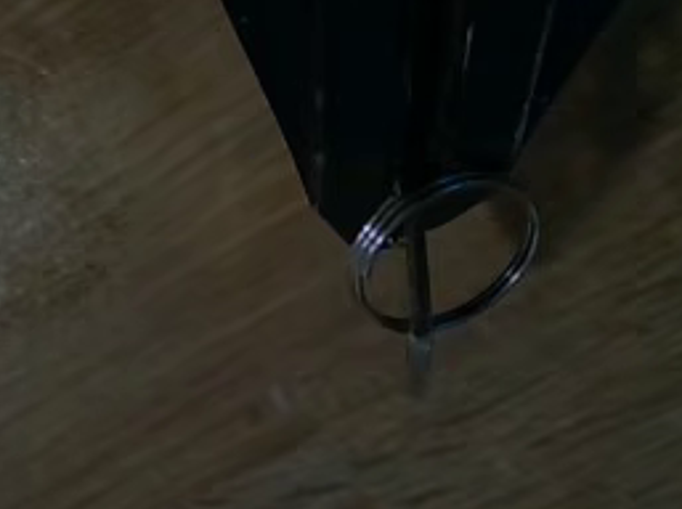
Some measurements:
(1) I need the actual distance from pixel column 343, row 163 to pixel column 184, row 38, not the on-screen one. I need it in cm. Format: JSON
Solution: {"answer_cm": 4.9}
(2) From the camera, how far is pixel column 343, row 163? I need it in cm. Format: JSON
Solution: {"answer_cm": 8.8}
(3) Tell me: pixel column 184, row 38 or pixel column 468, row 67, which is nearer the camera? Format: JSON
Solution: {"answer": "pixel column 468, row 67"}
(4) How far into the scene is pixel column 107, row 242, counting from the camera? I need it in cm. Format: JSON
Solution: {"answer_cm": 13.9}
